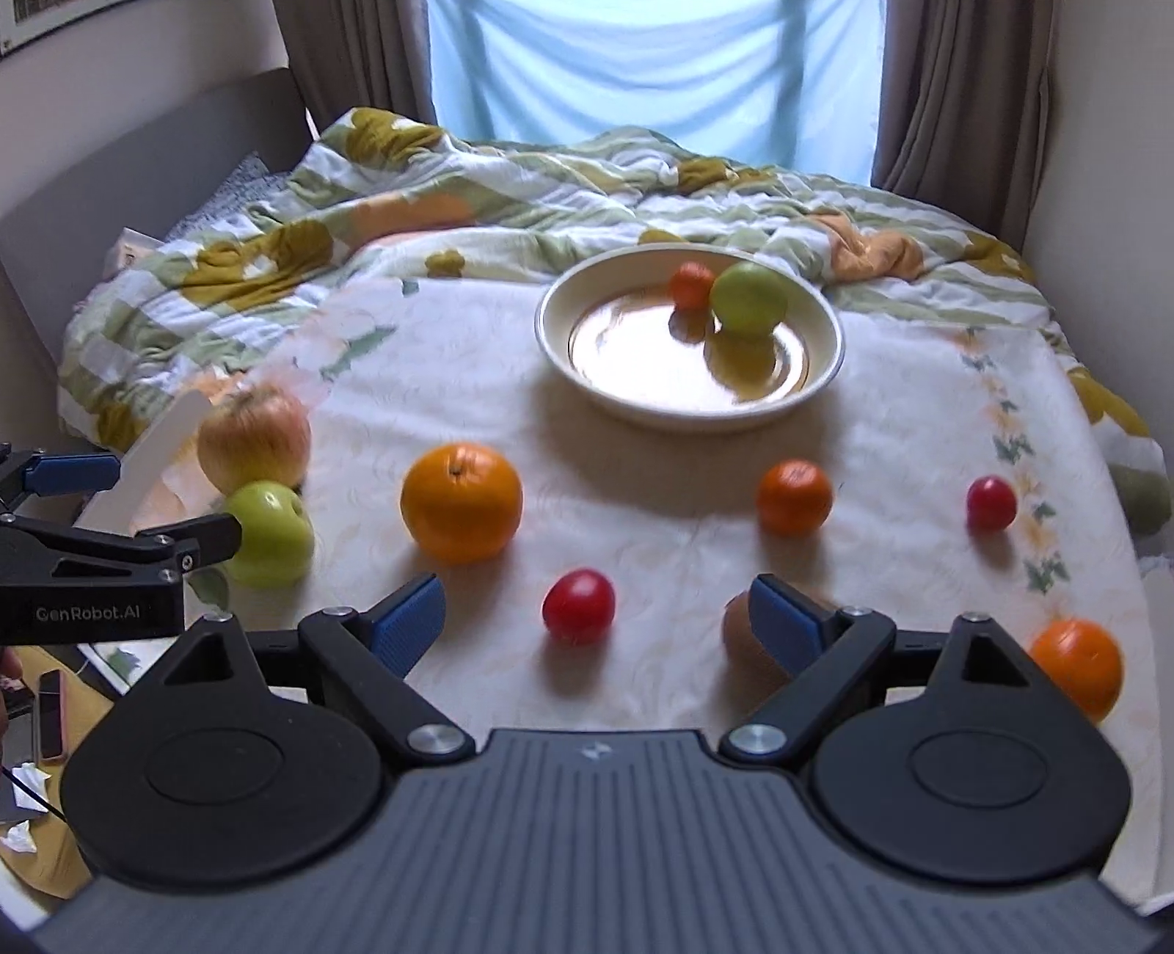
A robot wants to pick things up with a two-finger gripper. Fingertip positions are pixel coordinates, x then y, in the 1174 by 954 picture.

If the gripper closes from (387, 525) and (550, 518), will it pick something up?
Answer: Yes

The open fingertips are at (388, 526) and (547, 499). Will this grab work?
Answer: Yes

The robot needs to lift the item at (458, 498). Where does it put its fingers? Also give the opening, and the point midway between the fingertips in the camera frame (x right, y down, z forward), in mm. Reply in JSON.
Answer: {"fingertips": [[391, 545], [544, 489]], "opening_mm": 78, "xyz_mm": [-59, 31, 251]}

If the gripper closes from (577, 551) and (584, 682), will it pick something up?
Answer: Yes

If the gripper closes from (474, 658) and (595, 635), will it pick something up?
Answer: No

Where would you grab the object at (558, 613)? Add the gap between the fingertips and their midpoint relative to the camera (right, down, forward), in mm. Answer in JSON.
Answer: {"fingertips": [[520, 621], [639, 604]], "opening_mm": 51, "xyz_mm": [-6, 69, 226]}

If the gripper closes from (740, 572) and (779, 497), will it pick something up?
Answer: No

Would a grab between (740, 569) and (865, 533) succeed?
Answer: No

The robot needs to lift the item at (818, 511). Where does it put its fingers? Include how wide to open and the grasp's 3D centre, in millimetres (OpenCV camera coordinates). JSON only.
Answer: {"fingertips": [[737, 534], [839, 492]], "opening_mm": 63, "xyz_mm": [96, 30, 254]}

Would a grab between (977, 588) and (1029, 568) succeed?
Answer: No

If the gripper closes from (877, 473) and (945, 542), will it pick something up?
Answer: No

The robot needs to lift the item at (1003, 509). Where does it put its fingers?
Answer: [[952, 482], [1020, 541]]

